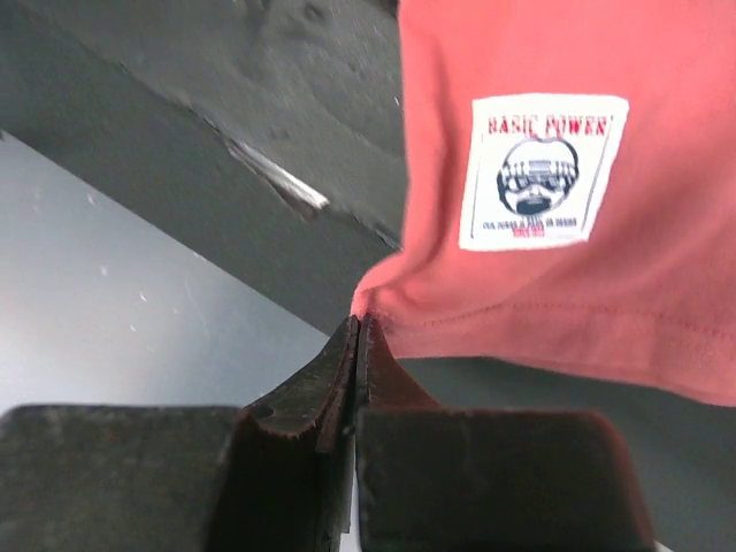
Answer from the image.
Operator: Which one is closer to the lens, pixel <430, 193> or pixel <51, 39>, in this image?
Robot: pixel <430, 193>
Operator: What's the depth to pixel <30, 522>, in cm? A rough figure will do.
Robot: 3
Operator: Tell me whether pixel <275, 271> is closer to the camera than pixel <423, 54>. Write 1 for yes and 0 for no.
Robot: 0
